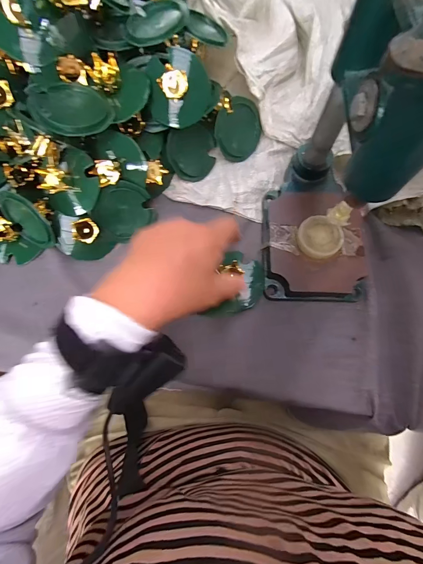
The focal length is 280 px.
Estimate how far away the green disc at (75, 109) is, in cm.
28.8
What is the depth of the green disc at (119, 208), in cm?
34.8
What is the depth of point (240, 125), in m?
0.386
